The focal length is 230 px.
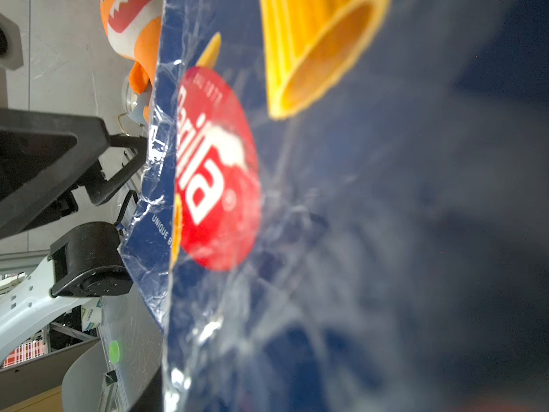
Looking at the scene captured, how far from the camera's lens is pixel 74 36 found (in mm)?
371

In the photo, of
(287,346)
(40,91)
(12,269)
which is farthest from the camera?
(12,269)

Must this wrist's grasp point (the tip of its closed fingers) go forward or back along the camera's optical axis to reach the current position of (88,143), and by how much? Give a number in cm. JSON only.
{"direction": "forward", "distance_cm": 2.0}

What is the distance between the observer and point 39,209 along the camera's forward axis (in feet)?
0.36

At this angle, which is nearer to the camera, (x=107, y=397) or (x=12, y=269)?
(x=12, y=269)

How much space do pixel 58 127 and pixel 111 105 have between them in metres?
0.46

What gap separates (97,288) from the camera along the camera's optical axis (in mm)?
256

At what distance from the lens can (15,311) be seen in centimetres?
24.0

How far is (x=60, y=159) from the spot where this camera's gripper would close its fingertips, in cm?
12.7

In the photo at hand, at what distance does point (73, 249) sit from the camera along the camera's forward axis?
251 mm

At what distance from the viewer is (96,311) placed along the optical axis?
647 mm

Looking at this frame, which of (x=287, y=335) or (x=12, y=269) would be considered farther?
(x=12, y=269)

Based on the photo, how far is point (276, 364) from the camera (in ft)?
0.14

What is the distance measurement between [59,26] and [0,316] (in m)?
0.43

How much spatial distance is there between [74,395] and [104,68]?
0.96 m

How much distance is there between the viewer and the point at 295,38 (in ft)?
0.17

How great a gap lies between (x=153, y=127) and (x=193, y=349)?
10.7 centimetres

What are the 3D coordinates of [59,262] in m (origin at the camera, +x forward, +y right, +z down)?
(0.254, -0.266, 0.066)

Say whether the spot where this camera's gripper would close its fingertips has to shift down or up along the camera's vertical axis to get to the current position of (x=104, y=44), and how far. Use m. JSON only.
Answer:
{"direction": "up", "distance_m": 0.341}

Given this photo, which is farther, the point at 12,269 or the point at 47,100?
the point at 12,269

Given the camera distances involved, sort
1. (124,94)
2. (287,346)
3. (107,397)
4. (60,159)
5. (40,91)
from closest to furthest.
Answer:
(287,346) < (60,159) < (124,94) < (40,91) < (107,397)

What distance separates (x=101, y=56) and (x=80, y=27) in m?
0.05

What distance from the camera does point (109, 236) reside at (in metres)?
0.28

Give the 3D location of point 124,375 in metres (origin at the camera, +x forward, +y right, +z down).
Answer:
(0.525, -0.369, 0.391)

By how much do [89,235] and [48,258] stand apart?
0.06 m

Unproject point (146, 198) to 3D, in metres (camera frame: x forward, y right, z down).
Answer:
(0.117, -0.070, -0.004)

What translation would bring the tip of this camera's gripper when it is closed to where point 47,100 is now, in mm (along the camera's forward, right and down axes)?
(294, -417, -238)
